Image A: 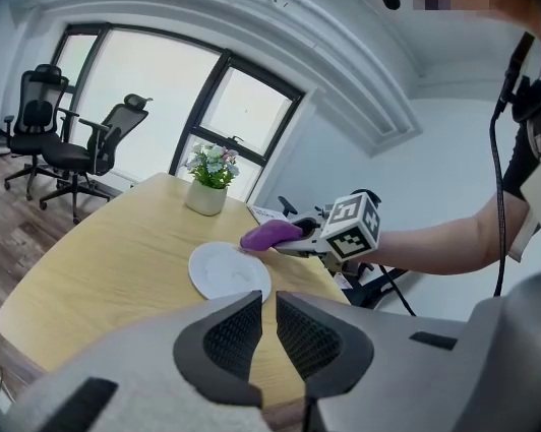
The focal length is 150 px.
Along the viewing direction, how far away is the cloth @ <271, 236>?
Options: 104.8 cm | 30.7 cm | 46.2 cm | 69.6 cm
30.7 cm
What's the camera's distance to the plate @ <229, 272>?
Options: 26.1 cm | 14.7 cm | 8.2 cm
26.1 cm
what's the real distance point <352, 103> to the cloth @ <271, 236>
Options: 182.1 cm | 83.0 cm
182.1 cm
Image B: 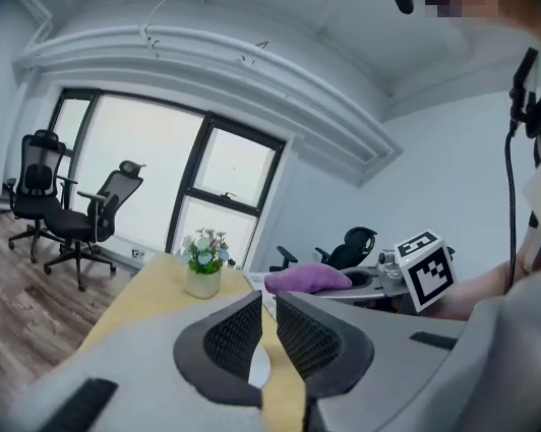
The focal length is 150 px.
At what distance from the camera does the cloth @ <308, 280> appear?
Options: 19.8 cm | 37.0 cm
19.8 cm
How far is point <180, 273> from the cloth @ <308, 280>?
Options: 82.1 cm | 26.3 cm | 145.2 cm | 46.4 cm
46.4 cm
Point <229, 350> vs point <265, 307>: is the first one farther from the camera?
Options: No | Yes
No
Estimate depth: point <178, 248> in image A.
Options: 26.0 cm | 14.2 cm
26.0 cm
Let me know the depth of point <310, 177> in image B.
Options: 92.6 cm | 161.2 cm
161.2 cm
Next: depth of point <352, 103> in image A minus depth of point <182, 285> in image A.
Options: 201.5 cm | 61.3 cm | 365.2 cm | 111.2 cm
111.2 cm
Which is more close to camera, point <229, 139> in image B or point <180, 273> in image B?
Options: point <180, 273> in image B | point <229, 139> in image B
point <180, 273> in image B
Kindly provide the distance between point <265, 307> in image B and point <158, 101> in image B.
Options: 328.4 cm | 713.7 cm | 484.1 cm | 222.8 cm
222.8 cm
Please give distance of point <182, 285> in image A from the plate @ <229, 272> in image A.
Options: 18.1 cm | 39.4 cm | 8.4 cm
8.4 cm
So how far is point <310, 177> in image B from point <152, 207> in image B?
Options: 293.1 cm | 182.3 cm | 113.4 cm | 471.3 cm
182.3 cm
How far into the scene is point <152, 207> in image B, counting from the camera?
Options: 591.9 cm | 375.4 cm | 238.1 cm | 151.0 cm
151.0 cm
